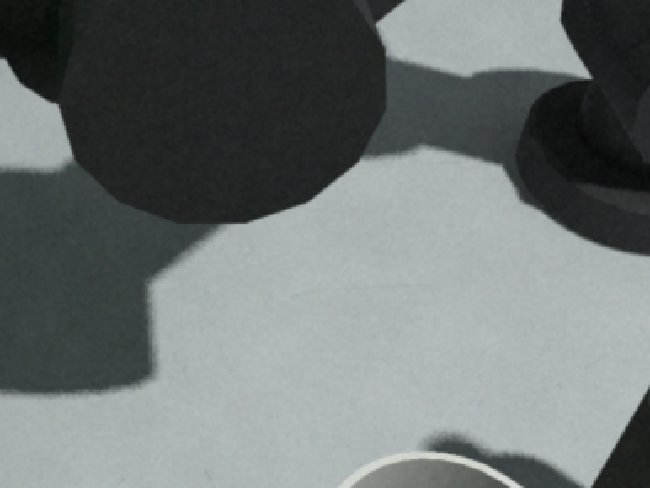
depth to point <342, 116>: 33.2 cm
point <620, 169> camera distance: 61.0 cm
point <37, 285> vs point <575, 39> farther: point <575, 39>
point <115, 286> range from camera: 53.0 cm
